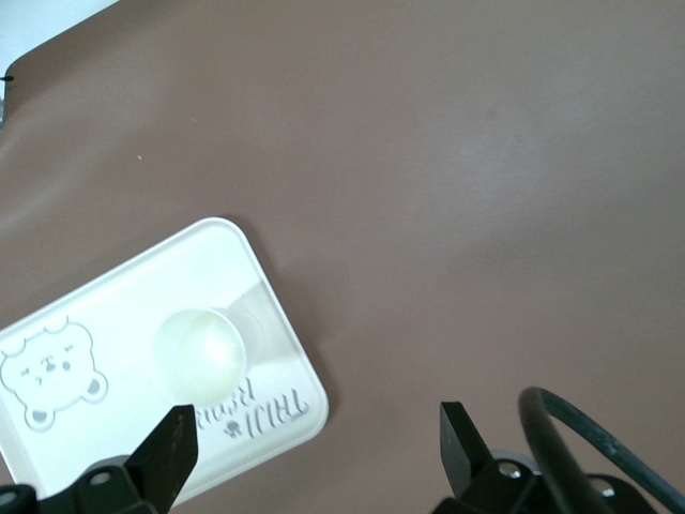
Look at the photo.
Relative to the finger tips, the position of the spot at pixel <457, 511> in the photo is lower.
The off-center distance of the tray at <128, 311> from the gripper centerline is 19.3 centimeters left.
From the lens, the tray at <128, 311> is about 39.2 centimeters away.
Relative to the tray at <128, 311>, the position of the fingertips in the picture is lower.
